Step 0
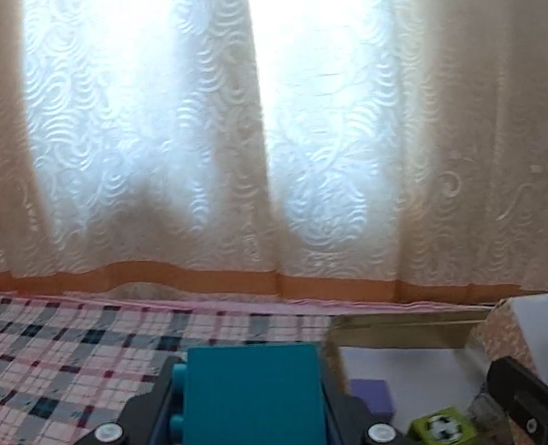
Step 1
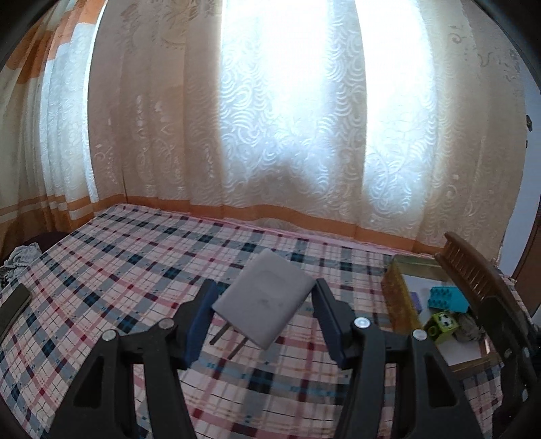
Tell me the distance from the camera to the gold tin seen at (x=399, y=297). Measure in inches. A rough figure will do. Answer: 8 inches
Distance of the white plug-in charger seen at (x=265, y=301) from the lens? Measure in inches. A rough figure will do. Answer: 4 inches
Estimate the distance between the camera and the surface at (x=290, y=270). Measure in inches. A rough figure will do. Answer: 4 inches
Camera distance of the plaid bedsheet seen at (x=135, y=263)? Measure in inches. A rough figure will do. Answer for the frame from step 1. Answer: 11 inches
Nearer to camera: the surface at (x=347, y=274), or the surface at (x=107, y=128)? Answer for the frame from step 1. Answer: The surface at (x=347, y=274)
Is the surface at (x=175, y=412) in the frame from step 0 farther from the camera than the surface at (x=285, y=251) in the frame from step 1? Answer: No
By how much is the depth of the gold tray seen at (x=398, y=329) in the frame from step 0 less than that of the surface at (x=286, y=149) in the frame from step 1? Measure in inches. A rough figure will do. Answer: 3 inches
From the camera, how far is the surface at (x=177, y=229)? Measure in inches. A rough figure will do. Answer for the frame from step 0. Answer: 15 inches
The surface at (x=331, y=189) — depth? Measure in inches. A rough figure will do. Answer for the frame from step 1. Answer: 14 inches
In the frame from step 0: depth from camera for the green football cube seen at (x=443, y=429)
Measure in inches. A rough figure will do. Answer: 7 inches
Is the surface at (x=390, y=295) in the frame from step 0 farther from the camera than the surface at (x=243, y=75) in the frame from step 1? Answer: Yes
